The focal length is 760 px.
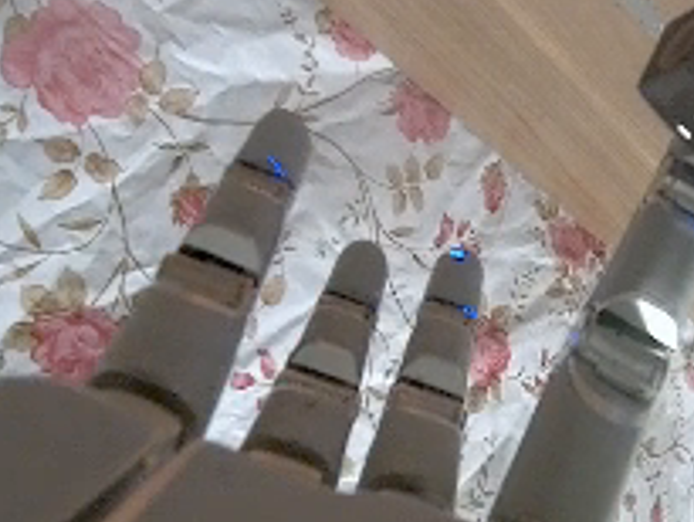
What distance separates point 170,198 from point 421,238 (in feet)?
0.663

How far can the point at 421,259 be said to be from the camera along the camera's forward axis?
2.134 feet

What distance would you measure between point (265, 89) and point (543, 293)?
0.303 metres

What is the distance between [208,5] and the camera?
584 mm

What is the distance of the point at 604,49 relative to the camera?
48.6 cm

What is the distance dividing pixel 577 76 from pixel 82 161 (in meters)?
0.341

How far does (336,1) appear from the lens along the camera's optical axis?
1.985 feet

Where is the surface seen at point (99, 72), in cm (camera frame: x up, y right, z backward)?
(11.3, -15.6, -55.3)

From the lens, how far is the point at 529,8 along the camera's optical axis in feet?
1.602

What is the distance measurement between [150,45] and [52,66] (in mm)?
63

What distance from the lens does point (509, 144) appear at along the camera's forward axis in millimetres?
672

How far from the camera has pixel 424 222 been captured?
655 millimetres

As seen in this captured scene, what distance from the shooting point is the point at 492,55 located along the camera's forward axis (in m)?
0.562

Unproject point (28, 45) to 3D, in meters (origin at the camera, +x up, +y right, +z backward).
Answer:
(0.122, -0.191, -0.534)

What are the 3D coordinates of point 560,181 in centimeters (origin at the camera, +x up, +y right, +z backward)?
(6.8, 20.2, -68.8)

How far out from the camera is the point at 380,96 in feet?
2.132
